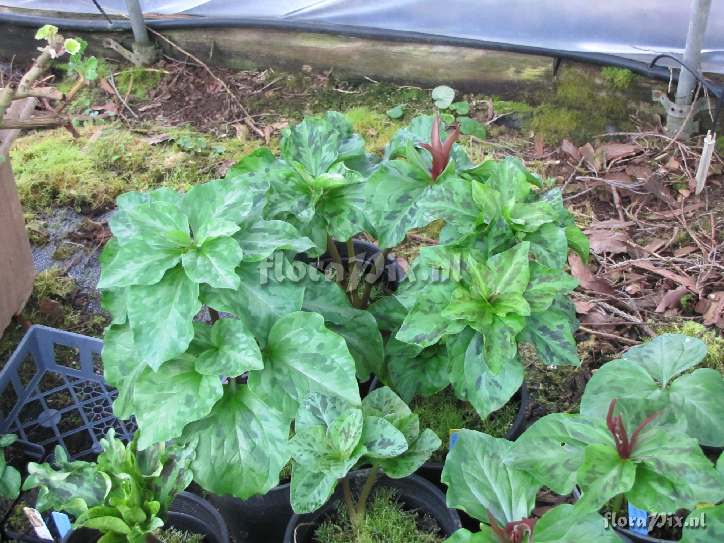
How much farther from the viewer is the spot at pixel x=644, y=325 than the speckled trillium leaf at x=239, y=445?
366 mm
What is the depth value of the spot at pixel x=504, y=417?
1137 mm
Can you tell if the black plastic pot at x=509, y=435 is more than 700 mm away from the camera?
Yes
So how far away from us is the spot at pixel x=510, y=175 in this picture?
1020 mm
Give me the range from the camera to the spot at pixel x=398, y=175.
1044 mm
